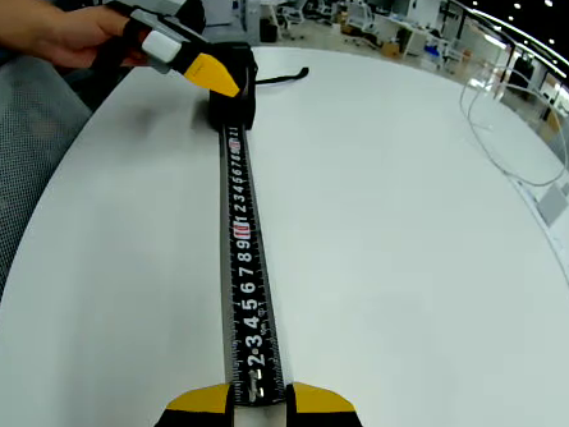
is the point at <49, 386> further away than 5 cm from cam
yes

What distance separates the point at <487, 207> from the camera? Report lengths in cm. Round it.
24 cm

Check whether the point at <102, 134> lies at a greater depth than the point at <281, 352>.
yes

